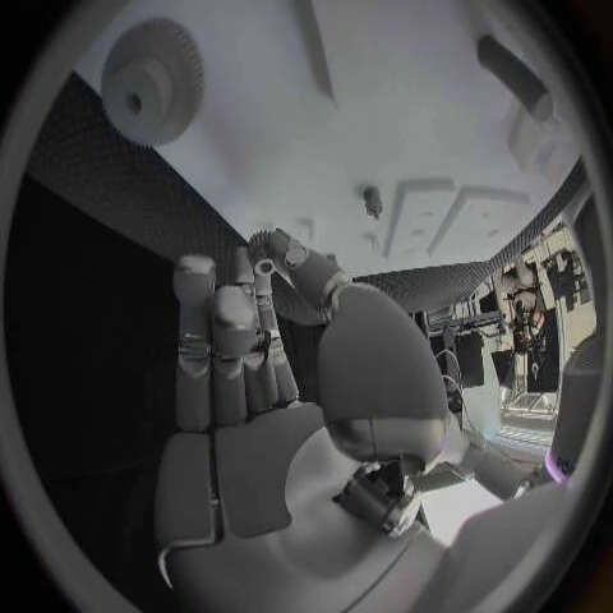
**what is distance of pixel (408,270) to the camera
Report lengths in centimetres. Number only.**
26.2

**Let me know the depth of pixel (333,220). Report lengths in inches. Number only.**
6.2

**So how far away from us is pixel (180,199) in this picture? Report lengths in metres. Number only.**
0.119

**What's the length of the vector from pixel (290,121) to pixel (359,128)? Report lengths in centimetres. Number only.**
4.1

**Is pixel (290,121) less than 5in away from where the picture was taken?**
yep

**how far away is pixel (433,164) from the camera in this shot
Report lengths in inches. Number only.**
3.5

